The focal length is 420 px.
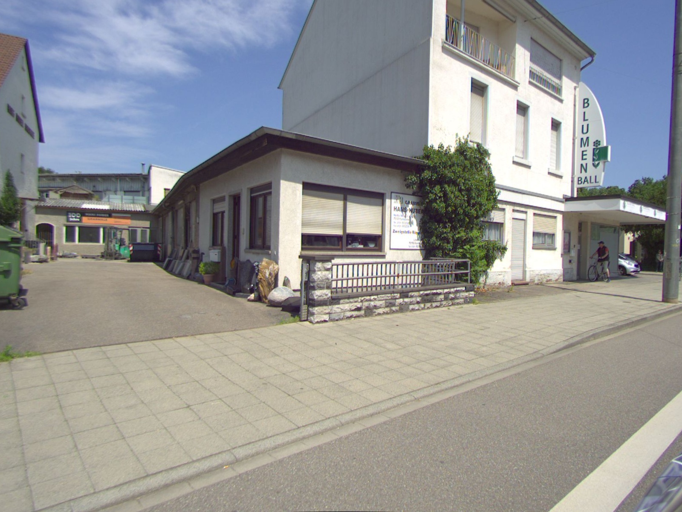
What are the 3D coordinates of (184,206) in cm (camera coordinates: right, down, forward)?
(-696, -212, 1891)

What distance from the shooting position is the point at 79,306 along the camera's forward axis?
806 centimetres

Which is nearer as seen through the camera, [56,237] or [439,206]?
[439,206]

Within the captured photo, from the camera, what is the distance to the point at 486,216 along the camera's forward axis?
566 inches

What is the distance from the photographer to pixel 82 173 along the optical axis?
3976cm

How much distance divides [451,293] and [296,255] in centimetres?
372

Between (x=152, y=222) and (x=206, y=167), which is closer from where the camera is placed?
(x=206, y=167)

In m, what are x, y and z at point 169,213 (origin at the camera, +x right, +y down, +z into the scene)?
(-9.82, -2.37, 24.38)

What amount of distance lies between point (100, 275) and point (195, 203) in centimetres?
398

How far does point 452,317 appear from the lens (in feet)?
27.5

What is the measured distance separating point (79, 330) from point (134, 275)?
30.7ft

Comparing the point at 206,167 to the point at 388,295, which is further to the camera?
the point at 206,167

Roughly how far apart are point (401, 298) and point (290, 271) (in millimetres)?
2471

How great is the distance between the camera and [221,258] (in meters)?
12.2

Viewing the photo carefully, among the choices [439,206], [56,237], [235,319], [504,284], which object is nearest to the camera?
[235,319]

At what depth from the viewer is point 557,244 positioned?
59.1ft

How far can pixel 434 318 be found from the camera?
326 inches

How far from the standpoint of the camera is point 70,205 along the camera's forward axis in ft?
102

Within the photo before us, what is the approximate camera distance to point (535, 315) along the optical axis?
909 centimetres

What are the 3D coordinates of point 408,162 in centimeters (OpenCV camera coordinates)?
(181, -238, 1119)

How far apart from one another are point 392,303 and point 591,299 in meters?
7.38

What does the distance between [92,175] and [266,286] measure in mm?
38488

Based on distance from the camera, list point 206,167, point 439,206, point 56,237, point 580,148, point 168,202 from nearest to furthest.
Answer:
1. point 439,206
2. point 206,167
3. point 580,148
4. point 168,202
5. point 56,237
